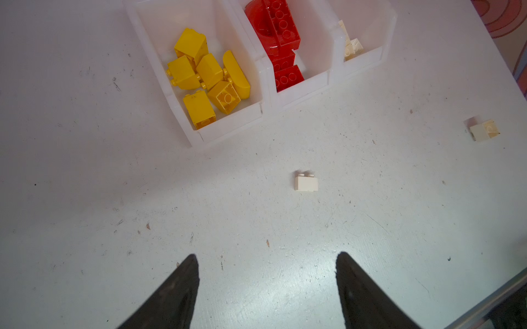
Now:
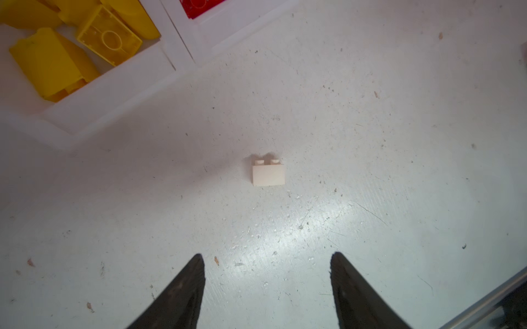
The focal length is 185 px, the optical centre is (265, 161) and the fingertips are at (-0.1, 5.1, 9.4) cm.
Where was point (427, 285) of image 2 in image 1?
[424, 288]
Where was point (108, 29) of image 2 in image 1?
[228, 93]
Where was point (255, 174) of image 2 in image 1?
[299, 182]
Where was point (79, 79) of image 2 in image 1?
[211, 116]
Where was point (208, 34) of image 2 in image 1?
[283, 100]
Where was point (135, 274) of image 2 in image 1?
[212, 245]
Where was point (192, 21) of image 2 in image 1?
[277, 93]
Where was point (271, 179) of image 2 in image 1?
[309, 187]
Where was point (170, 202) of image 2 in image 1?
[242, 196]
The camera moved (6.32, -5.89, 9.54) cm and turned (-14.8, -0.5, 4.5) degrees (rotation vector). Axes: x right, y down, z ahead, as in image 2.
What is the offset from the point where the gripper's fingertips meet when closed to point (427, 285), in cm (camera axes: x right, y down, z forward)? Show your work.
Match in image 1: (424, 288)
Lens distortion: small
Without the rotation = (424, 288) rotated by (14.8, 0.5, -4.5) degrees = (414, 217)
Parallax in y = 217 - 285 = -68 px
Pixels from centre = 217 - 161 = 56 px
Depth = (focal length * move down - pixels from centre * move ahead) / parallax = (185 * (-5.89) - 56 * 9.54) / (-68) = (-1089.65 - 534.24) / (-68) = -1623.89 / (-68) = 23.9 cm
Right of the camera ≈ 21.0 cm
Down from the camera ≈ 15.1 cm
From the fingertips = (right, down, depth) - fingertips = (21.0, 15.1, 23.9) - (-0.1, 5.1, 9.4) = (21.1, 10.0, 14.5) cm
Would the fingertips close on that exact spot? no
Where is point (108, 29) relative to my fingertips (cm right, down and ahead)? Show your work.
Match in image 1: (228, 93)
Lens distortion: small
Without the rotation = (228, 93) rotated by (14.8, 0.5, -4.5) degrees = (217, 36)
Parallax in x = 217 - 108 = 109 px
Pixels from centre = 217 - 265 = -48 px
Depth = (focal length * move right - pixels from centre * move ahead) / parallax = (185 * 6.32 - (-48) * 9.54) / 109 = (1169.2 - (-457.92)) / 109 = 1627.12 / 109 = 14.9 cm
Right of the camera ≈ -12.7 cm
Down from the camera ≈ -9.9 cm
From the fingertips = (right, down, depth) - fingertips = (-12.7, -9.9, 14.9) - (-0.1, 5.1, 9.4) = (-12.6, -15.0, 5.5) cm
Would the fingertips close on that exact spot? no
